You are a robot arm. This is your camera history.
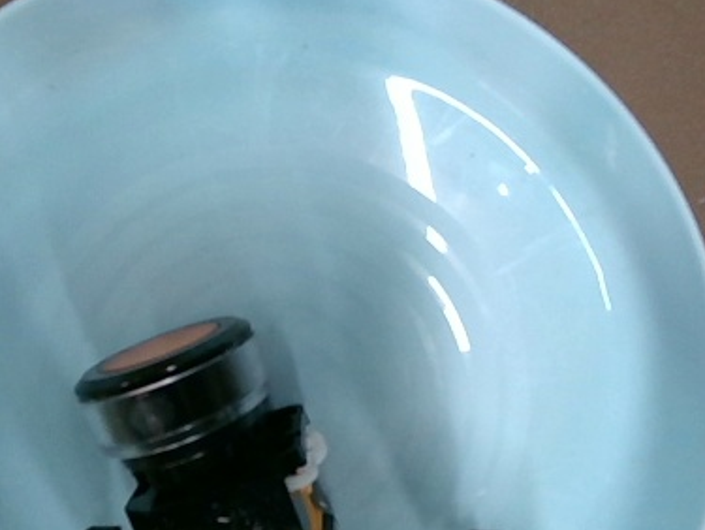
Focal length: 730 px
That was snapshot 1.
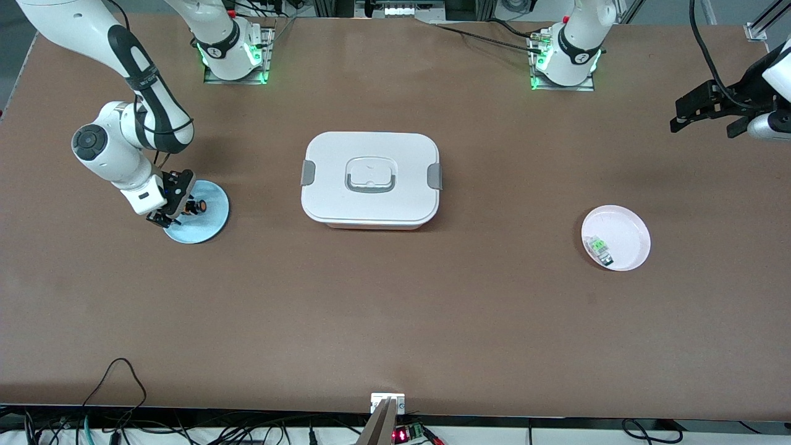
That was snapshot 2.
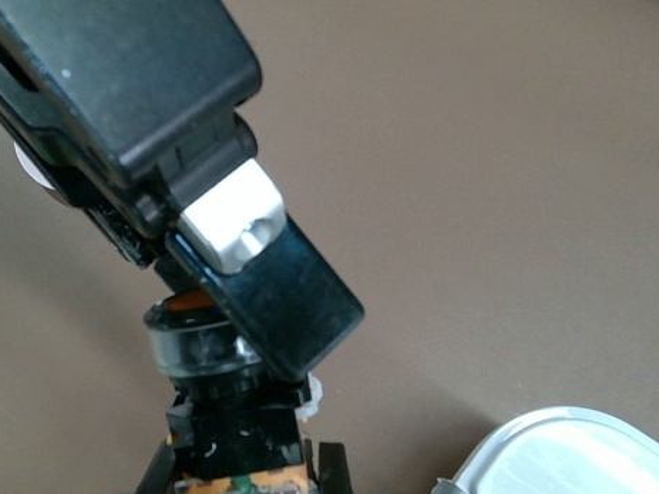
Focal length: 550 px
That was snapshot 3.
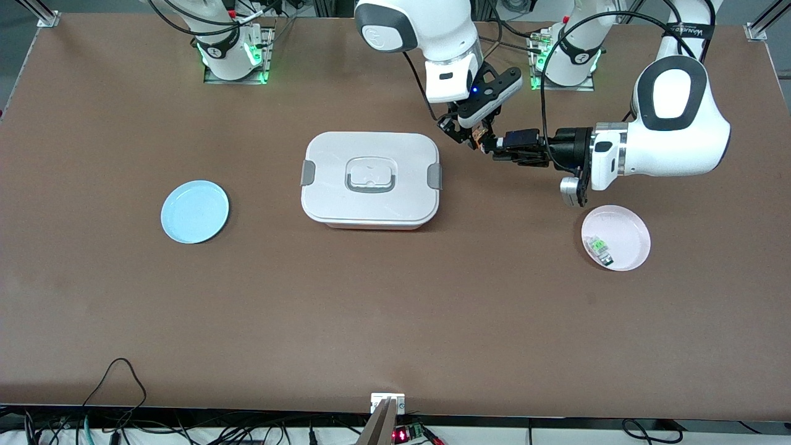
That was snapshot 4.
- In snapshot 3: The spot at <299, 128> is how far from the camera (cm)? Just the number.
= 57.8
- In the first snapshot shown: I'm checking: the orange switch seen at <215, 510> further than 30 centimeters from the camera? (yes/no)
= no
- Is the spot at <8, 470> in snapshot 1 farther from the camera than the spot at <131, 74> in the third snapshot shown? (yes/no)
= yes
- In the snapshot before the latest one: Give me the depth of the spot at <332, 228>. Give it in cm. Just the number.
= 53.8
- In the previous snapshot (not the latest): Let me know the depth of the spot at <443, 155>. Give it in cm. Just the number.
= 55.0
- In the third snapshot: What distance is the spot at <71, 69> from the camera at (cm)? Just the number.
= 9.7
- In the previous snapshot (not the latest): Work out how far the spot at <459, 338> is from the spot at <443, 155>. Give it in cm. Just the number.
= 17.9
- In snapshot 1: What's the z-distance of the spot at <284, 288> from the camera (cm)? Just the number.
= 15.7
